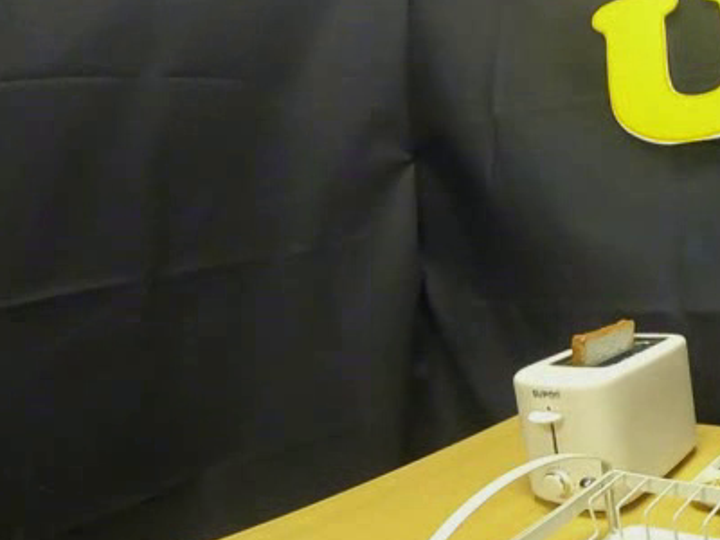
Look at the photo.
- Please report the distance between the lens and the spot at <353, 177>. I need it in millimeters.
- 1089 mm
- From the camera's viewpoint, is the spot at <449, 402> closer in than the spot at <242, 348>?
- no
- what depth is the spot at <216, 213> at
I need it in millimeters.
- 971 mm
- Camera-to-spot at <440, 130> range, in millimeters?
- 1093 mm
